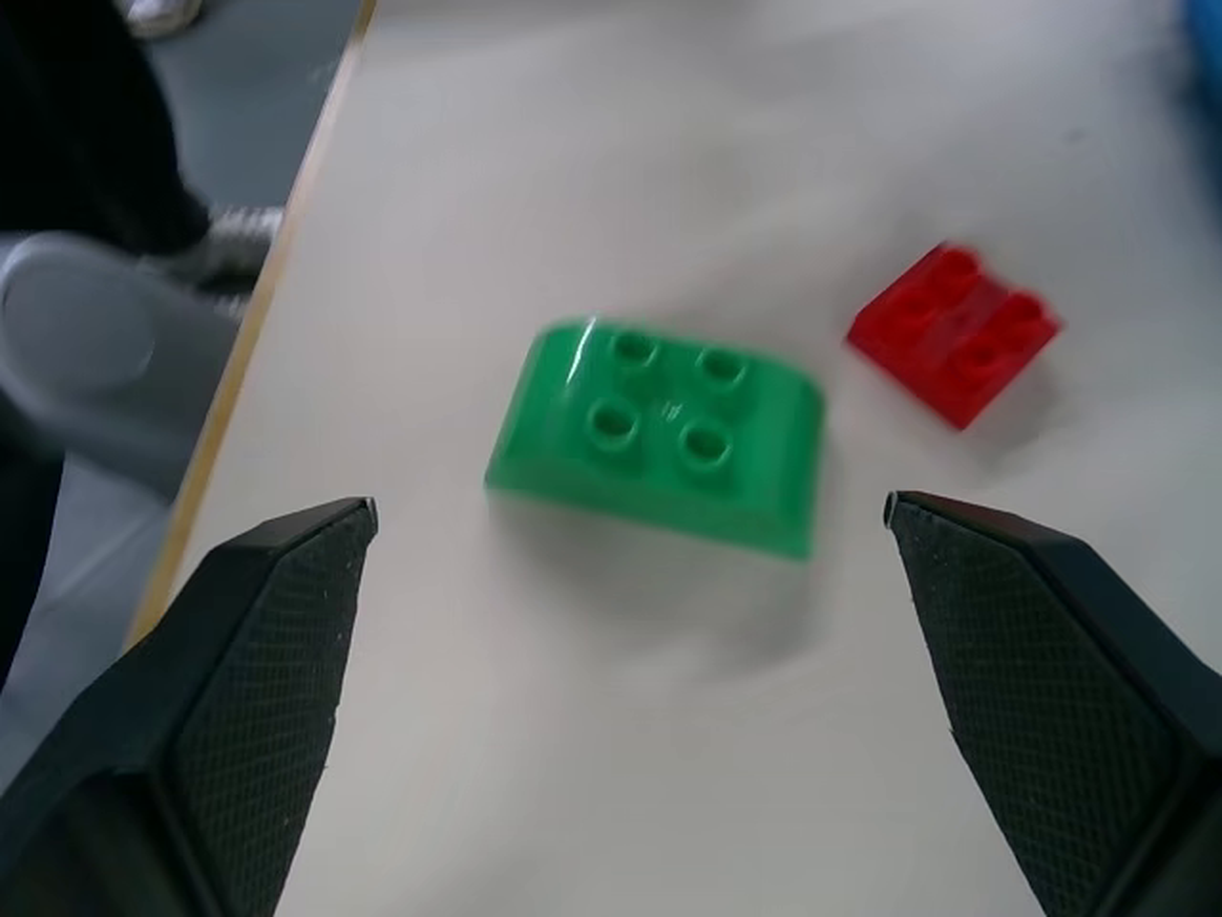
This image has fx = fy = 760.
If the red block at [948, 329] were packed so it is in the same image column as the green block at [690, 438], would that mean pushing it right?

no

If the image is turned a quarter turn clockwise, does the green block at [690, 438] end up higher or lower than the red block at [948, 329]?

higher

